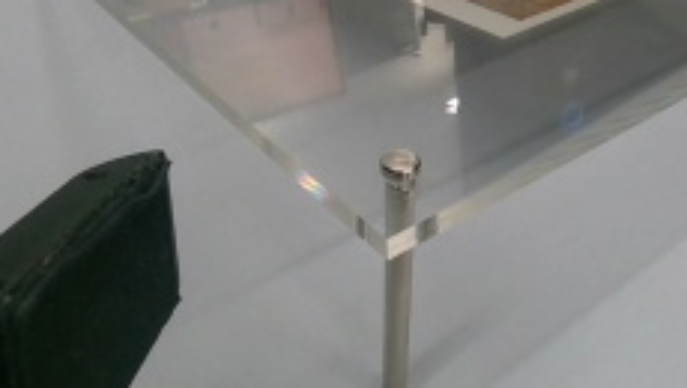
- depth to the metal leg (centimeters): 14.1
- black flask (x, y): black flask not visible
